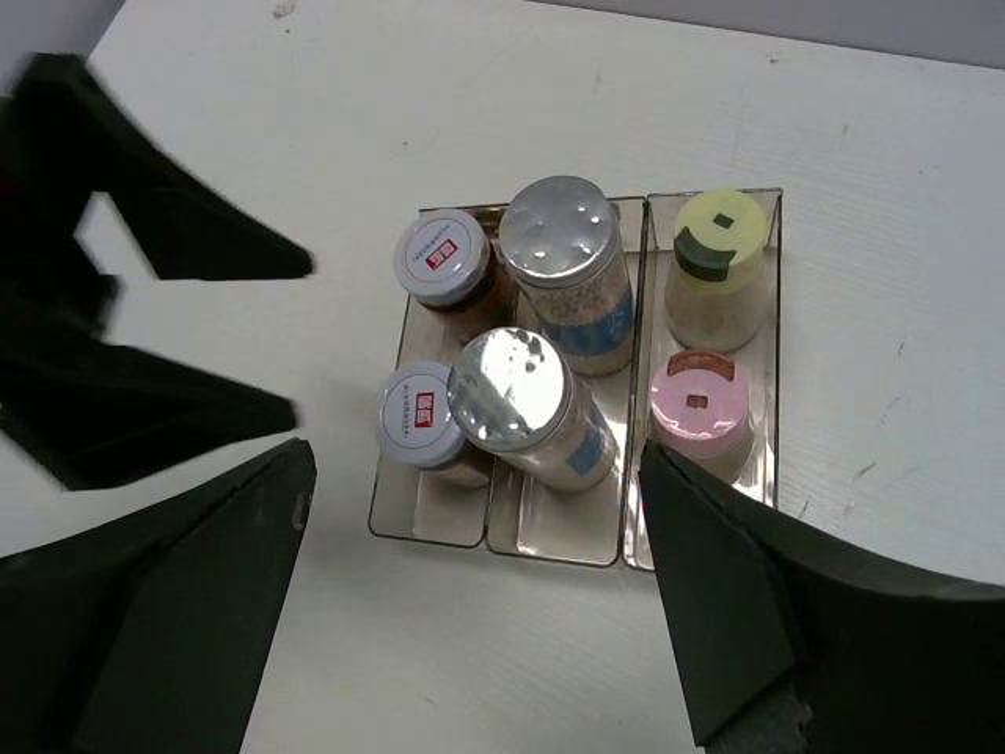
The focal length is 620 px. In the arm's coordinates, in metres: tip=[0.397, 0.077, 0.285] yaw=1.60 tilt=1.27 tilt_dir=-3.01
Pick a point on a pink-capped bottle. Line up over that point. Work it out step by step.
Pink-capped bottle: pixel (699, 393)
Spot straight below the gripper: (614, 555)
Error right in the image ~ 0.057 m
Error up in the image ~ 0.064 m
Image right, in the arm's axes = (cos(yaw), sin(yaw)) = (cos(1.60), sin(1.60)) = (-0.029, 1.000)
Image up, in the arm's axes = (-sin(yaw), cos(yaw)) = (-1.000, -0.029)
Move = error right * image right + error up * image up = 0.057 * (-0.029, 1.000) + 0.064 * (-1.000, -0.029) = (-0.066, 0.055) m
Target = tip + move = (0.397, 0.077) + (-0.066, 0.055) = (0.331, 0.132) m
Length of the move = sqrt((-0.066)**2 + 0.055**2) = 0.086 m
Lined up before the move (within 0.02 m)? 0.086 >= 0.02, so no
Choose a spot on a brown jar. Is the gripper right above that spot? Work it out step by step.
Brown jar: pixel (448, 266)
Spot straight below the gripper: (614, 555)
Error right in the image ~ -0.079 m
Error up in the image ~ 0.162 m
Image right, in the arm's axes = (cos(yaw), sin(yaw)) = (cos(1.60), sin(1.60)) = (-0.029, 1.000)
Image up, in the arm's axes = (-sin(yaw), cos(yaw)) = (-1.000, -0.029)
Move = error right * image right + error up * image up = -0.079 * (-0.029, 1.000) + 0.162 * (-1.000, -0.029) = (-0.160, -0.084) m
Target = tip + move = (0.397, 0.077) + (-0.160, -0.084) = (0.237, -0.007) m
Length of the move = sqrt((-0.160)**2 + (-0.084)**2) = 0.181 m
Lined up (within 0.02 m)? 0.181 >= 0.02, so no
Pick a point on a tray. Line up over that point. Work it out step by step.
Tray: pixel (759, 357)
Spot straight below the gripper: (614, 555)
Error right in the image ~ 0.099 m
Error up in the image ~ 0.123 m
Image right, in the arm's axes = (cos(yaw), sin(yaw)) = (cos(1.60), sin(1.60)) = (-0.029, 1.000)
Image up, in the arm's axes = (-sin(yaw), cos(yaw)) = (-1.000, -0.029)
Move = error right * image right + error up * image up = 0.099 * (-0.029, 1.000) + 0.123 * (-1.000, -0.029) = (-0.126, 0.095) m
Target = tip + move = (0.397, 0.077) + (-0.126, 0.095) = (0.271, 0.172) m
Length of the move = sqrt((-0.126)**2 + 0.095**2) = 0.158 m
Lined up before the move (within 0.02 m)? 0.158 >= 0.02, so no
